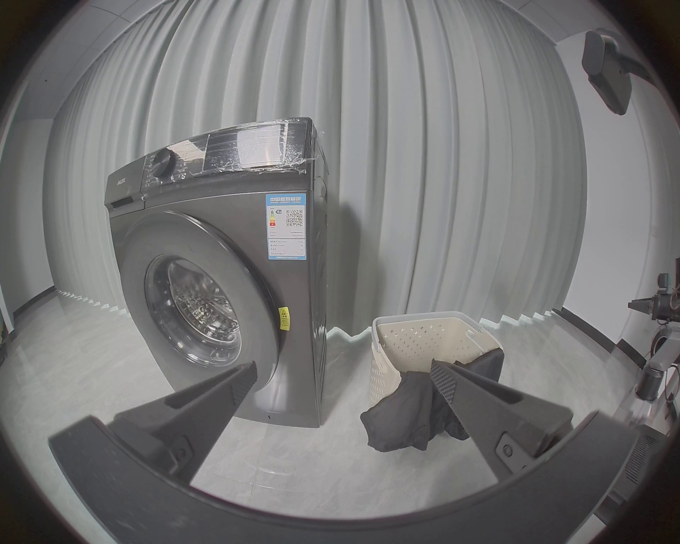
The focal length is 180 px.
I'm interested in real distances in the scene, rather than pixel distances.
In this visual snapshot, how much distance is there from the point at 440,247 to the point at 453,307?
1.298ft

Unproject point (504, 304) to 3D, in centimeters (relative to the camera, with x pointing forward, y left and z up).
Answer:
(98.4, -112.7, -22.1)

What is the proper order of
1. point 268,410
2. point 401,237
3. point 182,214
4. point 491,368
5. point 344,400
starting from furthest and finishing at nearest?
point 401,237, point 344,400, point 268,410, point 491,368, point 182,214

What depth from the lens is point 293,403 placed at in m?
0.45

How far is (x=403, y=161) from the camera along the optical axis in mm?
740

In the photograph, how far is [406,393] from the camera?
1.164 feet

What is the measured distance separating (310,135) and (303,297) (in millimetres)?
276

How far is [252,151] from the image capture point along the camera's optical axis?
24.5 cm

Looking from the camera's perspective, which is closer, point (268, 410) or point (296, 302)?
point (296, 302)

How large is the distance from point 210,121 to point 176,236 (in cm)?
83.5

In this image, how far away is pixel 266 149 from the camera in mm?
244

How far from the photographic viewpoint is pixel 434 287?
90.4cm

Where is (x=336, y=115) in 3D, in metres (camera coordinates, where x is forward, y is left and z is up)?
(0.675, 0.014, 0.701)

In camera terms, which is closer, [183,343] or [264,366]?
[264,366]

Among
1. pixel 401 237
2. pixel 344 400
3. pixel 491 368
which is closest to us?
pixel 491 368

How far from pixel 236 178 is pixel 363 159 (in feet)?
2.03

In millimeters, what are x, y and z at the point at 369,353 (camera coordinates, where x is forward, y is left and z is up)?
(897, -156, -424)

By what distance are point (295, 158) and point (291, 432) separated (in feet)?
2.52

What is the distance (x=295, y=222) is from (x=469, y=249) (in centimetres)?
95.2

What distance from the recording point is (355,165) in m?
0.74

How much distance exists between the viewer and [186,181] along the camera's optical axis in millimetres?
253

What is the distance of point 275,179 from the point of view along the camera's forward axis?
263 mm

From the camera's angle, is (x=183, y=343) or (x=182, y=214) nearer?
(x=182, y=214)
